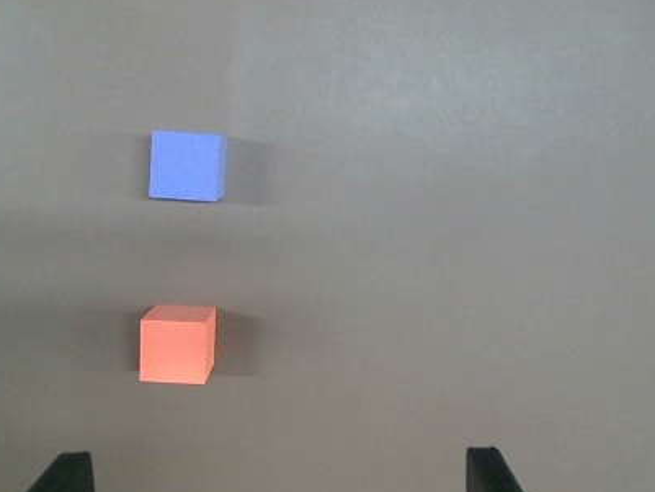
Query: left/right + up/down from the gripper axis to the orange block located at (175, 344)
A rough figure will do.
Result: Left: 12 centimetres, down: 10 centimetres
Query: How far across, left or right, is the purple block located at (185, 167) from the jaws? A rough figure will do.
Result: Left: 11 centimetres
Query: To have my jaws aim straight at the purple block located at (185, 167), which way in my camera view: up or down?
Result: Up
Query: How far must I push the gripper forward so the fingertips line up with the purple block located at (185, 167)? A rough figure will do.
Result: Around 41 centimetres
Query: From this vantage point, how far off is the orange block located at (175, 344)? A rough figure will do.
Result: Around 59 centimetres
